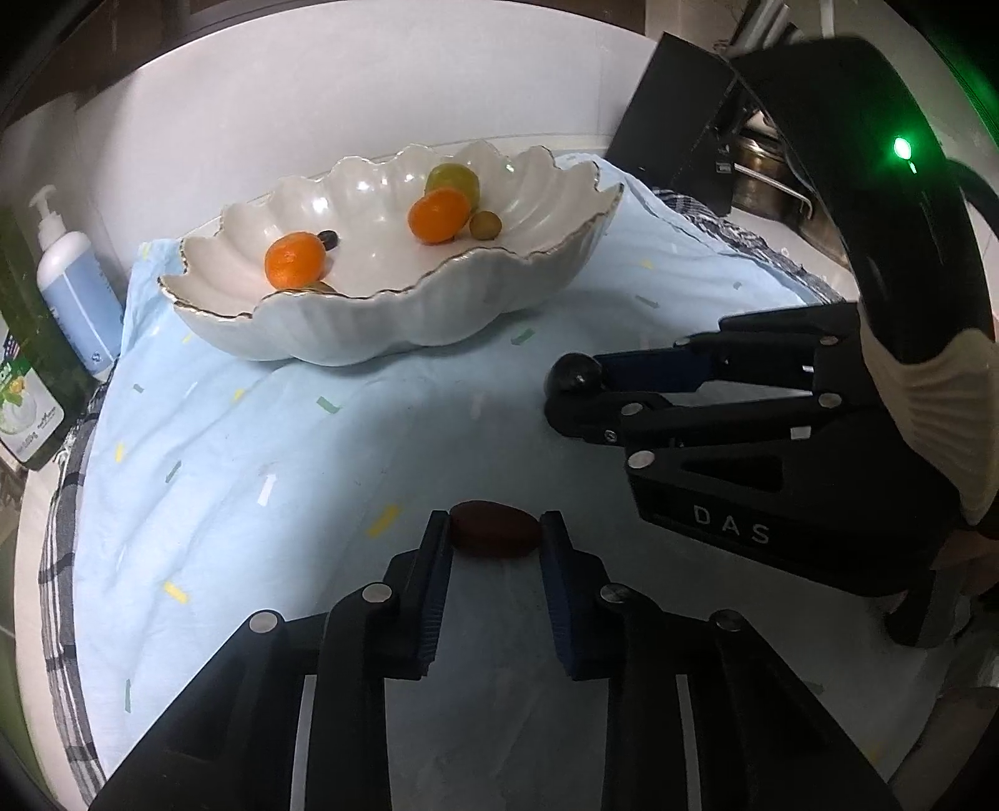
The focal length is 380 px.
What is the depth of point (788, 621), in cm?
9.8
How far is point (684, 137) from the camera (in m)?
0.304
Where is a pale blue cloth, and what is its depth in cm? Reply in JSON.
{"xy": [241, 485], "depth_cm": 13.7}
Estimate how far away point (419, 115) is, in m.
0.288
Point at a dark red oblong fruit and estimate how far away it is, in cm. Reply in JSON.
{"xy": [484, 528], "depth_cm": 11.8}
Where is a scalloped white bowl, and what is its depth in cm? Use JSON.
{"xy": [400, 294], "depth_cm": 12.0}
